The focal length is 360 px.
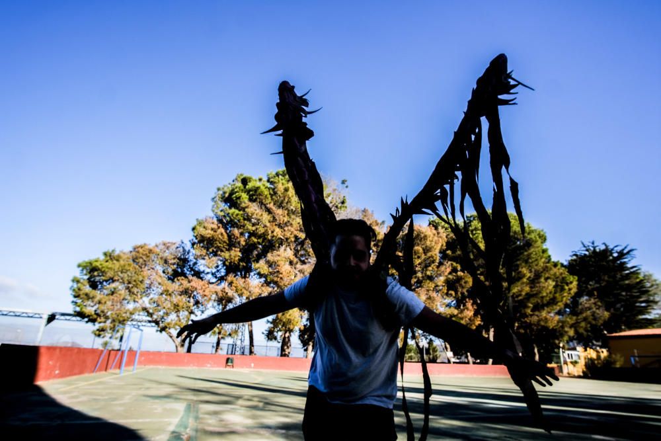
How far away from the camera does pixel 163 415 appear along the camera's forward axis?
222 inches

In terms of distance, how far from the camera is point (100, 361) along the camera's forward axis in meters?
15.2

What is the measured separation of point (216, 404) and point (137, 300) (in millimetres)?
20155

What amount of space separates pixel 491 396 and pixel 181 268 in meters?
22.2

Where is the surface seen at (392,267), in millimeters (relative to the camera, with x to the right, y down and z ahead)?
(320, 243, 1883)

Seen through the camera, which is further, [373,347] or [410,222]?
[410,222]

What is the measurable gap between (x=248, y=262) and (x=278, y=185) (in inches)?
239

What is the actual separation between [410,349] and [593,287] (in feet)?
63.7

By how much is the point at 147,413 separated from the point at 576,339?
44386 mm

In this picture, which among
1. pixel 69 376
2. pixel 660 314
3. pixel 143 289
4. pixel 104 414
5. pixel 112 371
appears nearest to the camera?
pixel 104 414

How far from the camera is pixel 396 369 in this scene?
5.43 ft

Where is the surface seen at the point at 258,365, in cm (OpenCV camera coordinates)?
(-481, 967, 2416)

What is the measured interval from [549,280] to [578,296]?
11.1m

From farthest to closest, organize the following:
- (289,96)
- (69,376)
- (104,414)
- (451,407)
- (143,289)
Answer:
(143,289) > (69,376) > (451,407) > (104,414) > (289,96)

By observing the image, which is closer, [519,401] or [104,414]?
[104,414]

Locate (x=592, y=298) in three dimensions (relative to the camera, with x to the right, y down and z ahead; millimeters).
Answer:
(25376, 7552, 35188)

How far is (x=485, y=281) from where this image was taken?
181cm

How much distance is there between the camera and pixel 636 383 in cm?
1980

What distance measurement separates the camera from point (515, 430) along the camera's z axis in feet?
17.7

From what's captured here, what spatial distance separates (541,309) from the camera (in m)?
29.6

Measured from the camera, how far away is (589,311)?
3191cm

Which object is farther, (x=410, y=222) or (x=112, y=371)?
(x=112, y=371)

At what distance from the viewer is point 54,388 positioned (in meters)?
9.01
